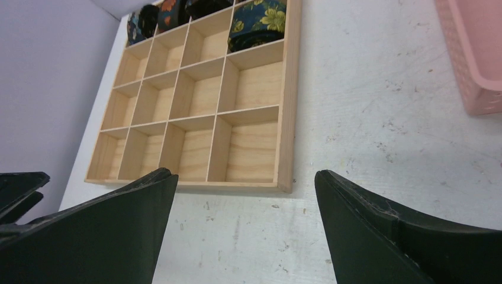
In this picture, the pink plastic basket @ (469, 17) is left of the gripper or right? Use a full sentence.
Horizontally, the pink plastic basket @ (469, 17) is offset from the gripper to the right.

Is it a move to the right to line the TCP up with the wooden tray @ (203, 94)?
No.

Along the tool's pointing axis, how far past the tip is the pink plastic basket @ (469, 17)? Use a full sentence.
To be level with the pink plastic basket @ (469, 17), the gripper must still advance 9.1 in.

Along the direction of approach, how far does the wooden tray @ (203, 94) lie ahead of the tips? Use a full sentence.
For the fingertips to be even with the wooden tray @ (203, 94), the arm must advance 12.3 in.

